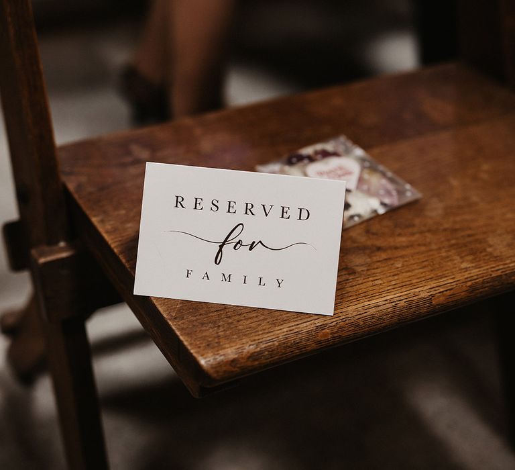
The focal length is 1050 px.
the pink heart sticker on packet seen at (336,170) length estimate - 4.3 cm.
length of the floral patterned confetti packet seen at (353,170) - 12.7 cm.
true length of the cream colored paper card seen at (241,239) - 13.6 cm.
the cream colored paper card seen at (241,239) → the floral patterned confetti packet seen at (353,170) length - 15.7 cm.
